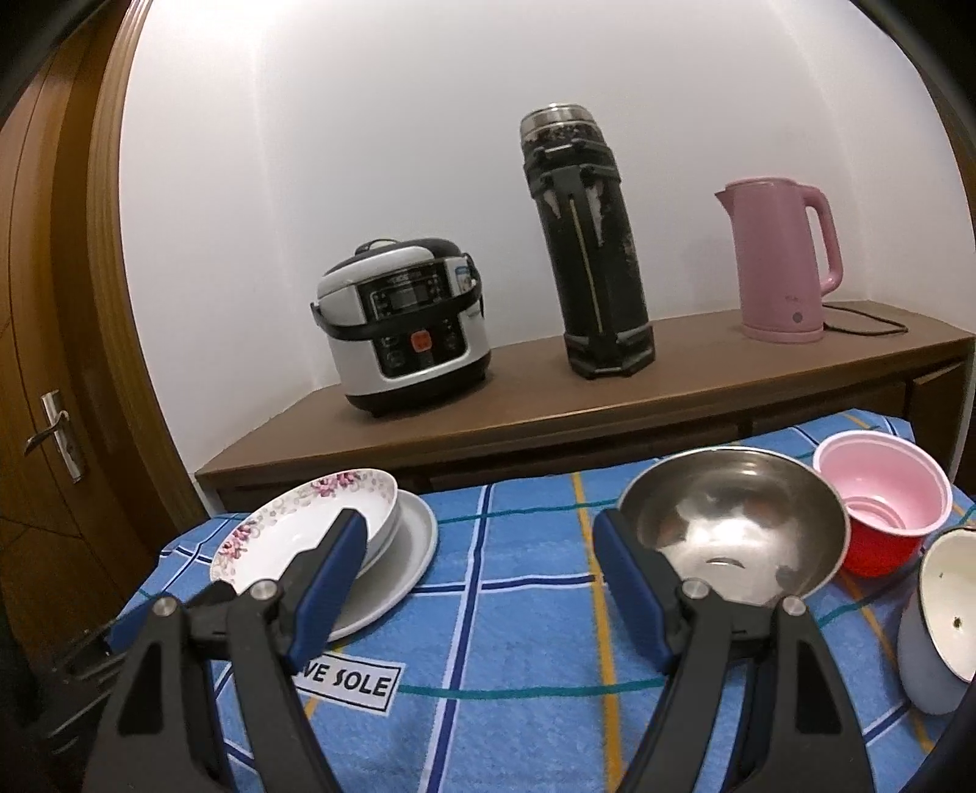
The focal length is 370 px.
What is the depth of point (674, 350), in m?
0.446
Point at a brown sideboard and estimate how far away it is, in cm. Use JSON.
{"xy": [713, 387], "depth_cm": 30.8}
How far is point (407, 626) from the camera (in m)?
0.203
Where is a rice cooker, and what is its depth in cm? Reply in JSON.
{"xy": [401, 309], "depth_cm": 40.1}
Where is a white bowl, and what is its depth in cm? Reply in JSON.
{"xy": [290, 524], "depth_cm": 31.5}
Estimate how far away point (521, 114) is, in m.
0.542
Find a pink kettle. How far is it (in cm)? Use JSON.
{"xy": [781, 287], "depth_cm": 35.0}
